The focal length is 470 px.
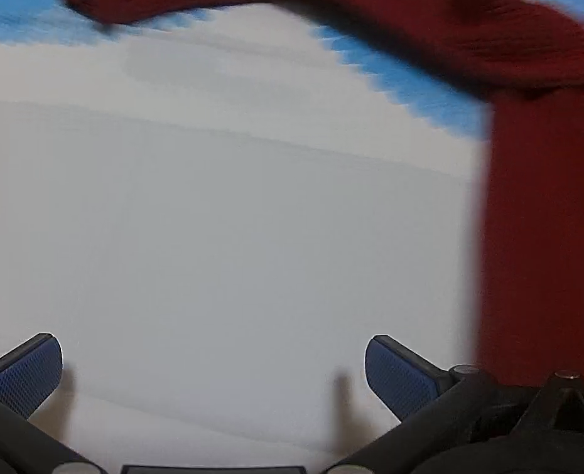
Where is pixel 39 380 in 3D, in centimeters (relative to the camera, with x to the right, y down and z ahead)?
(-6.7, 4.0, 10.9)

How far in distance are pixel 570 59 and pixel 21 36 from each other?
38.5 centimetres

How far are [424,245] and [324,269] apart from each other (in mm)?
55

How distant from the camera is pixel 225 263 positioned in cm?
19.7

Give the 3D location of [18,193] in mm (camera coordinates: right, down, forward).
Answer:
(-128, -20, 192)

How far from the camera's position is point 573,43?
11.05 inches

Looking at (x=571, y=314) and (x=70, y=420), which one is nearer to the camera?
(x=70, y=420)

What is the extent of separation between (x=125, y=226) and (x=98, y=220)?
0.01 metres

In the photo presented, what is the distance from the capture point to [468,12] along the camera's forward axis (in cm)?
27.8

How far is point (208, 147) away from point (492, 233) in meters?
0.16

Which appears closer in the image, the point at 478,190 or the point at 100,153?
the point at 100,153

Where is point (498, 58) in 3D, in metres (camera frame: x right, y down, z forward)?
(0.145, -0.118, 0.280)

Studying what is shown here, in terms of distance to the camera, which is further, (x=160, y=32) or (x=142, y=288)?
(x=160, y=32)

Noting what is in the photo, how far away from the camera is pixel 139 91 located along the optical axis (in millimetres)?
236

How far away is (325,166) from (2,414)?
19.3 cm

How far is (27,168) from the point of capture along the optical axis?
199mm

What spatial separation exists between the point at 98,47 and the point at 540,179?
27.9cm

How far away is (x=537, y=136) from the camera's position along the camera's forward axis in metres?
0.27

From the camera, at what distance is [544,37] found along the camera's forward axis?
27.8 cm

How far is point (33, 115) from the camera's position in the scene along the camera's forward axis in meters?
0.22

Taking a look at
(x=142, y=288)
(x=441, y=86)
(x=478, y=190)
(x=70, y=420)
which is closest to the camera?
(x=70, y=420)

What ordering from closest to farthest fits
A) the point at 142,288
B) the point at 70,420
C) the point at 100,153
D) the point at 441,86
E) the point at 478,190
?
the point at 70,420 < the point at 142,288 < the point at 100,153 < the point at 478,190 < the point at 441,86

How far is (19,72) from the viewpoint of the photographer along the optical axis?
0.23 m
